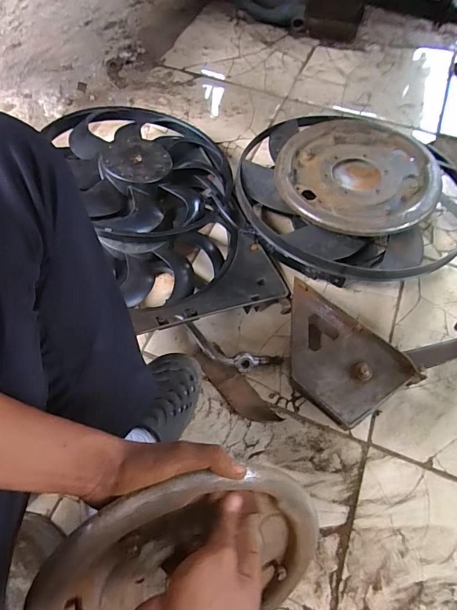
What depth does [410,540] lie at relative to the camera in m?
0.52

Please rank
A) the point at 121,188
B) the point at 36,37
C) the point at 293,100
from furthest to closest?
the point at 36,37, the point at 293,100, the point at 121,188

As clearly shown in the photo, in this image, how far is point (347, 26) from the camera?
489mm

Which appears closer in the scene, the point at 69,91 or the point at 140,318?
the point at 140,318

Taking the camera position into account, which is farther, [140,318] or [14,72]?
[14,72]

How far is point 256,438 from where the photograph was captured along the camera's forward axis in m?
0.59

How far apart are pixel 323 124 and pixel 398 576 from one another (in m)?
0.75

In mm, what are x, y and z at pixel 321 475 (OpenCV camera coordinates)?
(139, 254, 561)

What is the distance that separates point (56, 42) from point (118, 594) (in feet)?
4.18

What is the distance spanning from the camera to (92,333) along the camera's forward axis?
414mm

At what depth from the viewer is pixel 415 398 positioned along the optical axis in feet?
1.98

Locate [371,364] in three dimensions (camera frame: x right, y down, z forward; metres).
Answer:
(0.216, 0.090, 0.565)

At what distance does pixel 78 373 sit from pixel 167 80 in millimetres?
879

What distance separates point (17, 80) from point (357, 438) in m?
1.20

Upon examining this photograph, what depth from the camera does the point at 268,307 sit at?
27.07 inches

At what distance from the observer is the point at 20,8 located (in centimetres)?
112.6

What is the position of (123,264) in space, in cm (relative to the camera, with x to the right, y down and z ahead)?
(-19.2, -7.5, 68.5)

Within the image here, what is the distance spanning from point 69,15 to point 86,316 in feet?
3.84

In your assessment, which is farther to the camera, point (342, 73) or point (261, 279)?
point (342, 73)

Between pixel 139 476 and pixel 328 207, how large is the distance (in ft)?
1.71

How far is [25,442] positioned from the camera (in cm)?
30.4

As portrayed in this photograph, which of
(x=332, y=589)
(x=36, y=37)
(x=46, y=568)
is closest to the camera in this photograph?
(x=46, y=568)

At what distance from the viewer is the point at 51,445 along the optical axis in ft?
1.02
